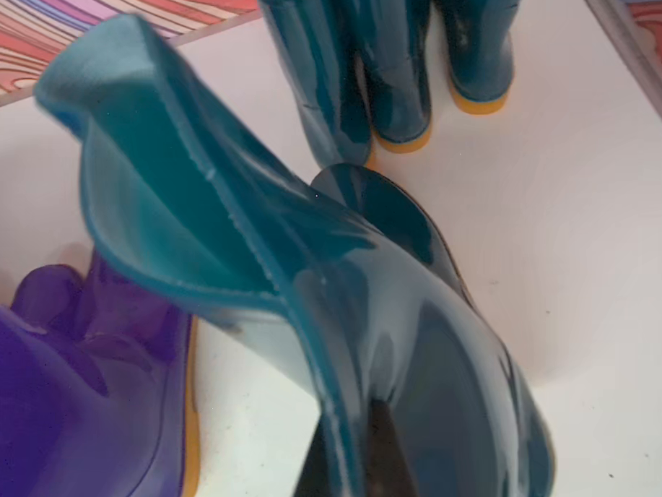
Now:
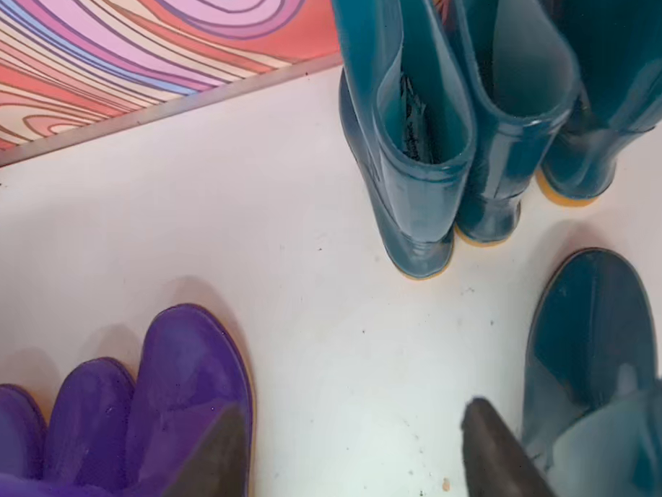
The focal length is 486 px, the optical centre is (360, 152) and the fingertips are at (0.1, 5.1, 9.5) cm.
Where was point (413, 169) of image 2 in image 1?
out of view
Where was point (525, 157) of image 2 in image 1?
out of view
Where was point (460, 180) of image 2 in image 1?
[312, 5]
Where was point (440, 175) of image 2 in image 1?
out of view
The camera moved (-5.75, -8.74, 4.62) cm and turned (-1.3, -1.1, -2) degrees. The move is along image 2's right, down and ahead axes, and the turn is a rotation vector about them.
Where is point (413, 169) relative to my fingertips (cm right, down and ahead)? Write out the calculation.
Match in image 1: out of view, so can't triangulate
Depth by eye ≈ 19.0 cm
Right of the camera = (x - centre x) · depth / focal length = (413 - 360) · 19.0 / 486 = 2.1 cm
Down from the camera = (y - centre y) · depth / focal length = (169 - 152) · 19.0 / 486 = 0.7 cm
From the fingertips = (right, down, depth) - fingertips = (2.1, 0.7, 19.0) - (0.1, 5.1, 9.5) = (2.0, -4.4, 9.5) cm
Between the fingers? no
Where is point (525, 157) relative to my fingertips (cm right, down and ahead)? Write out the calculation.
Match in image 1: out of view, so can't triangulate
Depth by eye ≈ 22.6 cm
Right of the camera = (x - centre x) · depth / focal length = (525 - 360) · 22.6 / 486 = 7.7 cm
Down from the camera = (y - centre y) · depth / focal length = (157 - 152) · 22.6 / 486 = 0.2 cm
From the fingertips = (right, down, depth) - fingertips = (7.7, 0.2, 22.6) - (0.1, 5.1, 9.5) = (7.6, -4.9, 13.1) cm
Between the fingers? no
